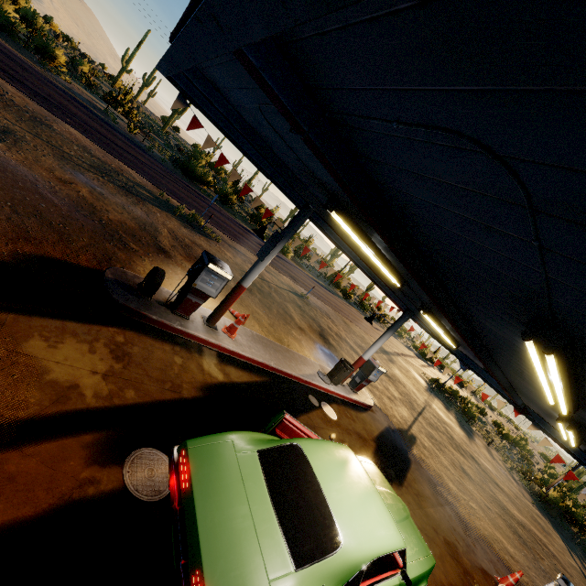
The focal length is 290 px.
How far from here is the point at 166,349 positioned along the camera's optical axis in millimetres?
5859

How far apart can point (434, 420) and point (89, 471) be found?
21103mm

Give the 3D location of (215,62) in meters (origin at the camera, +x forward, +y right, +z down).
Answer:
(3.57, -0.94, -2.81)

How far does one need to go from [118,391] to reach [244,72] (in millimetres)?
4454

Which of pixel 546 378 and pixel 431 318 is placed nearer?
pixel 546 378

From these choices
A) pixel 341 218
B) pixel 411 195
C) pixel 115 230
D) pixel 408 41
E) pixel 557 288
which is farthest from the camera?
pixel 115 230

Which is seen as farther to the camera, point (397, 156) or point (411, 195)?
point (411, 195)

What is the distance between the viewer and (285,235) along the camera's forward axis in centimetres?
699

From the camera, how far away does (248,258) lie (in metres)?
17.0

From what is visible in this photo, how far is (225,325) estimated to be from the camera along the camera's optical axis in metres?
8.12

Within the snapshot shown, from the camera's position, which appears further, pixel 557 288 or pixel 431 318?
pixel 431 318

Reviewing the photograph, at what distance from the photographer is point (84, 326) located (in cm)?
482

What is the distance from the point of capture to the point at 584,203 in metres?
1.16

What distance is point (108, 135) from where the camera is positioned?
16.4 meters

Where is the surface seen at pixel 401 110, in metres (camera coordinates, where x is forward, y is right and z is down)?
(1.55, 0.57, -0.97)

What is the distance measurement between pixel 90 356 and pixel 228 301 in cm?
334

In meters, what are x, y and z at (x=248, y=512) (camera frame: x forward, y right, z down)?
(3.00, -0.46, 2.25)

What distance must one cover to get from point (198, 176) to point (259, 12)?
2661 centimetres

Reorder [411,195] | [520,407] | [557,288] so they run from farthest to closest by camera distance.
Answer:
[520,407] → [411,195] → [557,288]

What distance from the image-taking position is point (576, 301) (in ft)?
5.98

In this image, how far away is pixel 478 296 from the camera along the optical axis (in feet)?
11.0

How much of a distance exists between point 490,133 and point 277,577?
3679mm

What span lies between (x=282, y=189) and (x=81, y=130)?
1090 cm
